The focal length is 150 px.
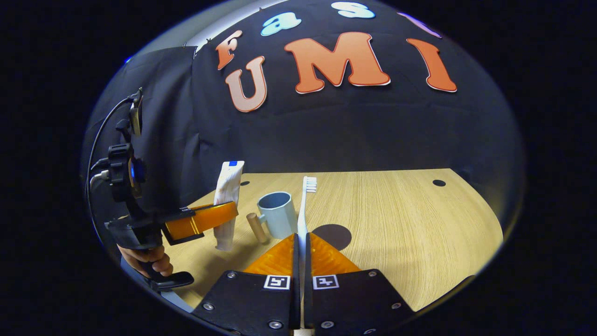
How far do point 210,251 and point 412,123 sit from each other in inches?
27.31

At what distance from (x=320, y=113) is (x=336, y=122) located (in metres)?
0.069

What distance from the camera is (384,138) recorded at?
0.444 meters

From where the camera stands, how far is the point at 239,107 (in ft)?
2.087

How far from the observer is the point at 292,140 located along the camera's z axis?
60.6 centimetres

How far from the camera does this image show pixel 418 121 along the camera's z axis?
350 mm

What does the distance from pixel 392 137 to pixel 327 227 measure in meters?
0.391

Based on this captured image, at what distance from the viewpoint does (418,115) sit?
13.41 inches

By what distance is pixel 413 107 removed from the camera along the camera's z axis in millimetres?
334

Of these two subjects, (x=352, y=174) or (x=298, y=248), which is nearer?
(x=298, y=248)

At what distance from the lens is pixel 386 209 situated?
0.300m

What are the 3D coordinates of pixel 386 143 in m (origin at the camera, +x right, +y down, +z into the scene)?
(0.292, -0.115, 0.449)

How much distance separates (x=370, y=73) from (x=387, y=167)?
38.3 centimetres

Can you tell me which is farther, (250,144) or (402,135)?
(250,144)

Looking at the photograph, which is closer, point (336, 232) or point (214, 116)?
point (336, 232)

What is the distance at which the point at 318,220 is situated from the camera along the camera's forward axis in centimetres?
32.0

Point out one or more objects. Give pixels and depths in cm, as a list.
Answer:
- round wooden peg handle [256,227]: 22.6 cm
- coaster [331,234]: 26.2 cm
- desk [410,219]: 24.2 cm
- cup [278,213]: 24.8 cm
- toothbrush [302,224]: 15.3 cm

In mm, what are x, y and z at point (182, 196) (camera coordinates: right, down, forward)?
(-814, 184, 772)
